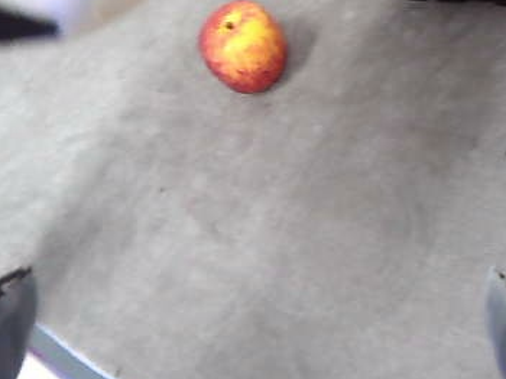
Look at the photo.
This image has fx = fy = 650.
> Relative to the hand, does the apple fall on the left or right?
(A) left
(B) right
A
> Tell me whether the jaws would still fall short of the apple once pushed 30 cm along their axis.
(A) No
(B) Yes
B
